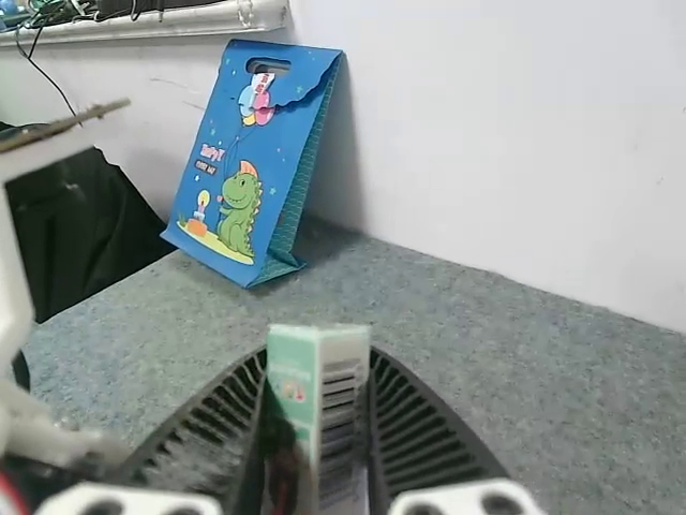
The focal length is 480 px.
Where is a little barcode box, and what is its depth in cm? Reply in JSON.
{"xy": [317, 412], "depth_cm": 10.1}
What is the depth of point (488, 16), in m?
0.39
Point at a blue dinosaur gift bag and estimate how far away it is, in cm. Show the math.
Pixel: (256, 160)
Edge pixels: (228, 278), (270, 43)
Apparent size = √((270 - 228)² + (278 - 43)²) = 239 px
Actual size ≈ 27.8 cm
Depth = focal length · actual size / apparent size = 480 · 27.8 / 239 = 55.8 cm
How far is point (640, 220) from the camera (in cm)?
38.2
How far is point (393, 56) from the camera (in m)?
0.46
